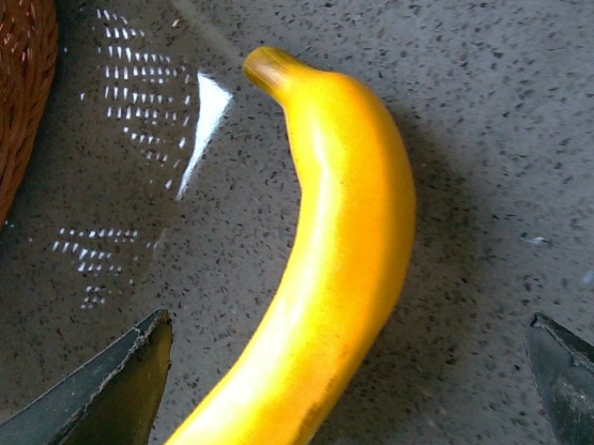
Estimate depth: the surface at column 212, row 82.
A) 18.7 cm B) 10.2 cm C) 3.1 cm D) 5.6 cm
A) 18.7 cm
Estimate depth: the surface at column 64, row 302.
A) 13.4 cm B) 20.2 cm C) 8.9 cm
B) 20.2 cm
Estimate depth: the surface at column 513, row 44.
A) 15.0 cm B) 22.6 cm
A) 15.0 cm
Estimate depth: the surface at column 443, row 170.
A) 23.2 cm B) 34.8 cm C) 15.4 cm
C) 15.4 cm
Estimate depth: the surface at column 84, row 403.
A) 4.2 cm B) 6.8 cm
B) 6.8 cm
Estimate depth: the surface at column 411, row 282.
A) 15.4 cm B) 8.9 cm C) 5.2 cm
A) 15.4 cm
